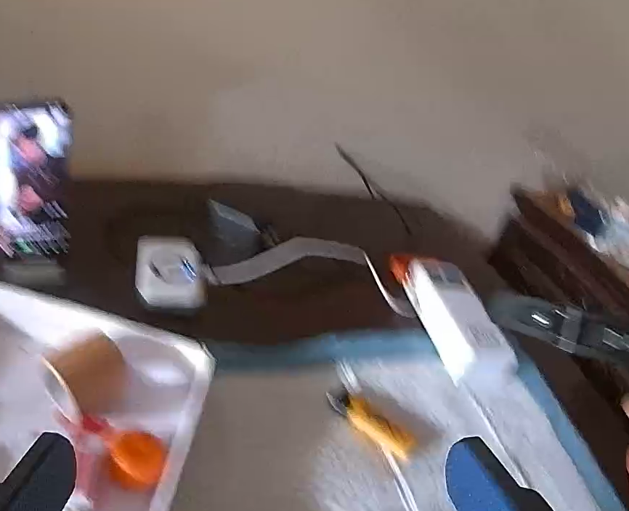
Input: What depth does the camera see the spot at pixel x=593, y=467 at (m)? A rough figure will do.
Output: 0.36 m.
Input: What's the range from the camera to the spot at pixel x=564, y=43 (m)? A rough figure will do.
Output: 0.75 m.
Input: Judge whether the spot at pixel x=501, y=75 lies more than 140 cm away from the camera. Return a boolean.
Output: False
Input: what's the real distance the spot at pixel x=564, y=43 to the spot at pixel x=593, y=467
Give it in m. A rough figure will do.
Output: 0.79 m.
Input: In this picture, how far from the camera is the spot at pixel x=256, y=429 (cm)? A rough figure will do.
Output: 31 cm.
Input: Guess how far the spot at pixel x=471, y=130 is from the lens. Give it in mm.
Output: 804 mm.
